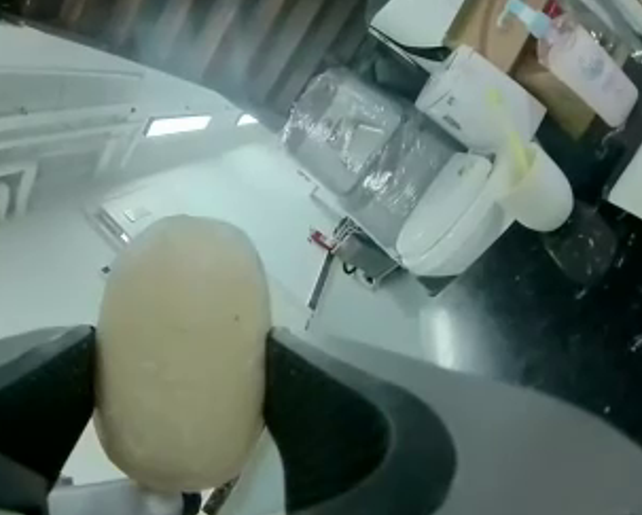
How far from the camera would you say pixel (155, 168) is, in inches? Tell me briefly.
Pixel (155, 168) appears at a camera distance of 116.2 in.
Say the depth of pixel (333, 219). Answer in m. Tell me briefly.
Looking through the camera, pixel (333, 219) is about 4.906 m away.
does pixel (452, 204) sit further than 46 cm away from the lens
Yes
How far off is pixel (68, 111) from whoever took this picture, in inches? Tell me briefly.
Pixel (68, 111) is at a depth of 57.9 in.
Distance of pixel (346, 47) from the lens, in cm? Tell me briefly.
Looking through the camera, pixel (346, 47) is about 213.2 cm away.
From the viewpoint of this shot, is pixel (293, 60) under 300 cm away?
Yes
